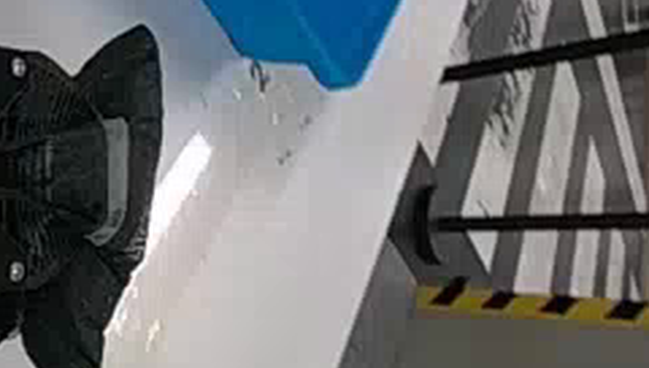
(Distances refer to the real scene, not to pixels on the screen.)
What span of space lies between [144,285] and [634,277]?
6568 mm

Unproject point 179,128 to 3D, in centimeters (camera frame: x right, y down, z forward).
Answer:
(-8.0, -3.1, 31.7)

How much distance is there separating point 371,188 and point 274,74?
146 millimetres

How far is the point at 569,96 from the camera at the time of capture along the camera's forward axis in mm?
4225

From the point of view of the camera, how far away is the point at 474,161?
2813 mm

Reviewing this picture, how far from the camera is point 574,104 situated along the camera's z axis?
434.2cm

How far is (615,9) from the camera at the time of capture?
18.386ft

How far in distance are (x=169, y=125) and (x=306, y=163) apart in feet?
0.412

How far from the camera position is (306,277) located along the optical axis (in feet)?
1.353

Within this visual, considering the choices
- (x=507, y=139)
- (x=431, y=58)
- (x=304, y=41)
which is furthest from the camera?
(x=507, y=139)

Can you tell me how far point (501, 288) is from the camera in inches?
120.92

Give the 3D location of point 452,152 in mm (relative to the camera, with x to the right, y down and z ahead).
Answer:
(551, -138, 2615)

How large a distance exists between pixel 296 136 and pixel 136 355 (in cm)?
17.9

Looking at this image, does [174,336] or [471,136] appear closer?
[174,336]

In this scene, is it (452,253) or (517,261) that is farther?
(517,261)

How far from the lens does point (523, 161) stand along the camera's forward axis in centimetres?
335.1

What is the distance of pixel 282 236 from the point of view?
39.0 centimetres

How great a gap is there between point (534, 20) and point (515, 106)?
67.3 cm

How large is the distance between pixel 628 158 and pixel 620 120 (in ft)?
1.366

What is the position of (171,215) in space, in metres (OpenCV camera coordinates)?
(-0.083, 0.017, 0.313)

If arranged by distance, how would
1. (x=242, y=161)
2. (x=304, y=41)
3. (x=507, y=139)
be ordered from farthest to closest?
(x=507, y=139) → (x=242, y=161) → (x=304, y=41)

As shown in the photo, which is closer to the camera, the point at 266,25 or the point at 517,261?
the point at 266,25

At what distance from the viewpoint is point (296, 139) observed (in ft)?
1.323
